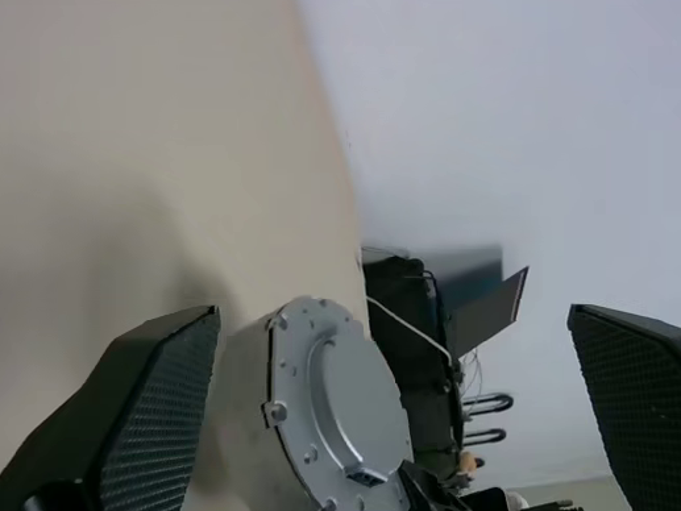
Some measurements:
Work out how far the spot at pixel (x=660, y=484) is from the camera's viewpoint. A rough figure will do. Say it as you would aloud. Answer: seven centimetres
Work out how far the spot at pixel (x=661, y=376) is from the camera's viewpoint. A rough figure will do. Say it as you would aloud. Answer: seven centimetres
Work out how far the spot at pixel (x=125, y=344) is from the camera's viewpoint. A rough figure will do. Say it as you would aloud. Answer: eight centimetres
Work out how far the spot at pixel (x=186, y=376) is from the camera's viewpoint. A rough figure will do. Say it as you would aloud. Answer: eight centimetres
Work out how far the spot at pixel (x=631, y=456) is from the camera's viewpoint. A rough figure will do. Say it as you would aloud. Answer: eight centimetres
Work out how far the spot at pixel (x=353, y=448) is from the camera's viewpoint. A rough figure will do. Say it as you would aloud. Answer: eighteen centimetres
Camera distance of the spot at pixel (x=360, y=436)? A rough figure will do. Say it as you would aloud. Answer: nineteen centimetres
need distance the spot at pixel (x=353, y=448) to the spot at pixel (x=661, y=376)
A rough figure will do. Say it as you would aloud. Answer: thirteen centimetres
